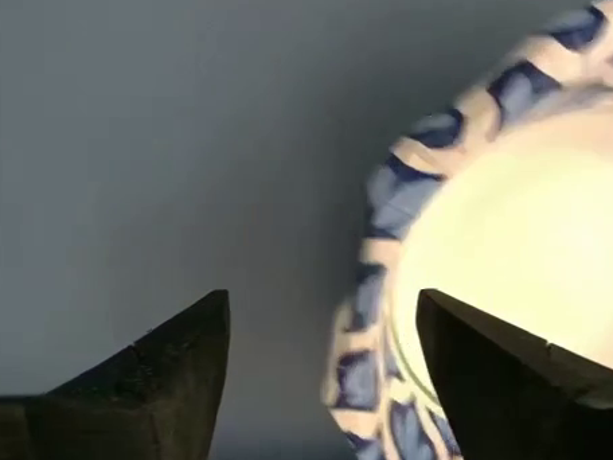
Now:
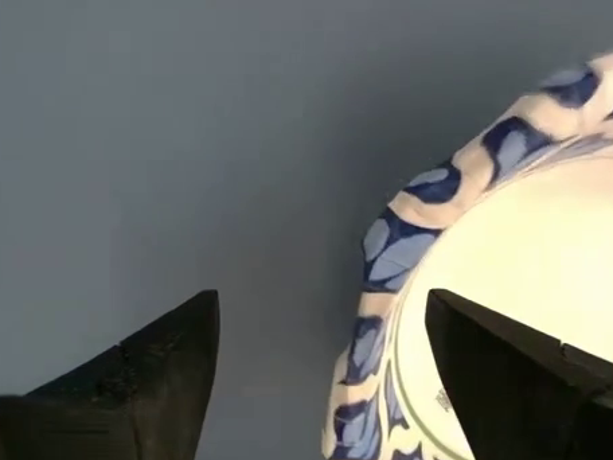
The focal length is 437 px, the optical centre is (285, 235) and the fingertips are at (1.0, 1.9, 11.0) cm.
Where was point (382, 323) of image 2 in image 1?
[383, 270]
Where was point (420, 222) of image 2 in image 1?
[425, 168]
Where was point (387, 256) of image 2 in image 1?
[391, 202]
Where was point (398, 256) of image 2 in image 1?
[402, 202]
